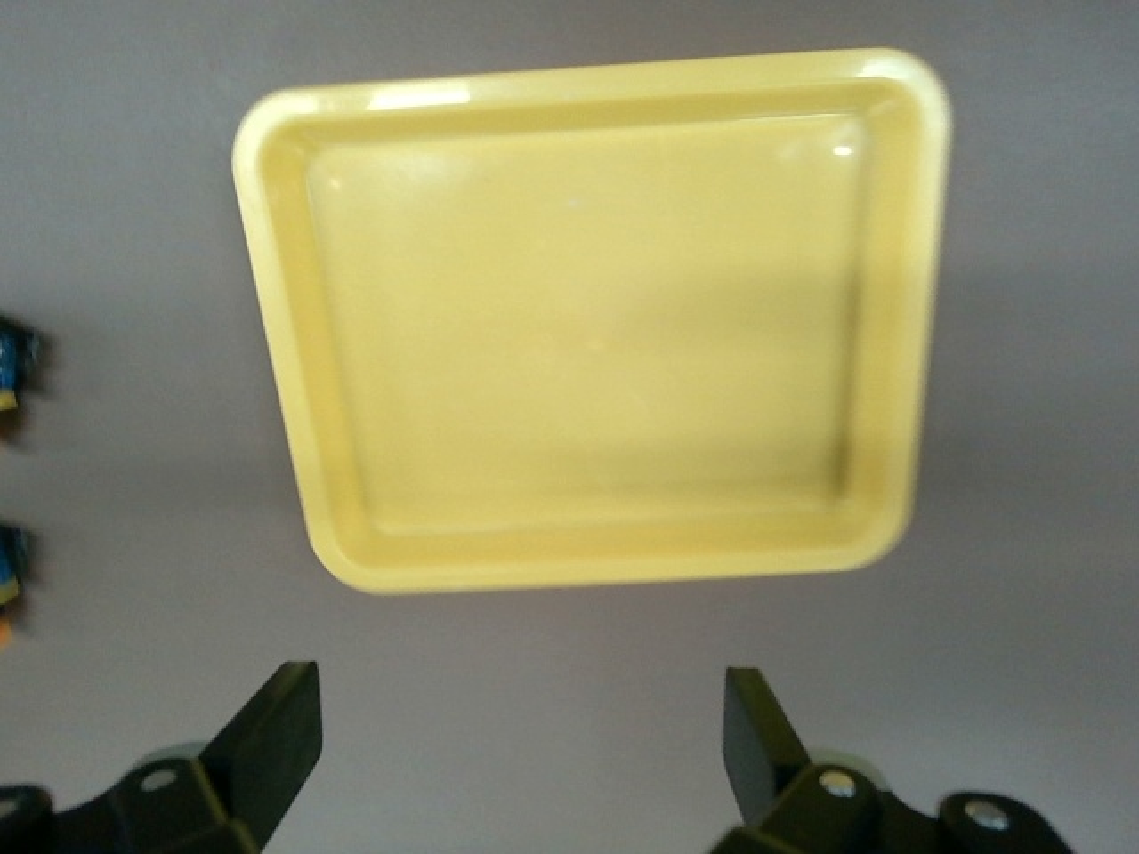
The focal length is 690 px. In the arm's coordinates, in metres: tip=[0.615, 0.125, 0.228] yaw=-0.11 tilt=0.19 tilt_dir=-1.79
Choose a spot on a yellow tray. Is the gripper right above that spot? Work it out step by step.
Yellow tray: at (598, 315)
Going straight down, the gripper lands at: (559, 409)
Gap right in the picture ~ 0.021 m
Gap up in the picture ~ 0.053 m
Picture right, in the arm's axes = (cos(yaw), sin(yaw)) = (cos(-0.11), sin(-0.11)) = (0.994, -0.110)
Picture up, in the arm's axes = (-sin(yaw), cos(yaw)) = (0.110, 0.994)
Move = gap right * picture right + gap up * picture up = 0.021 * (0.994, -0.110) + 0.053 * (0.110, 0.994) = (0.027, 0.050) m
Target = tip + move = (0.615, 0.125) + (0.027, 0.050) = (0.642, 0.175) m
Length of the move = sqrt(0.027**2 + 0.050**2) = 0.057 m
Lined up (within 0.02 m)? 0.057 >= 0.02, so no
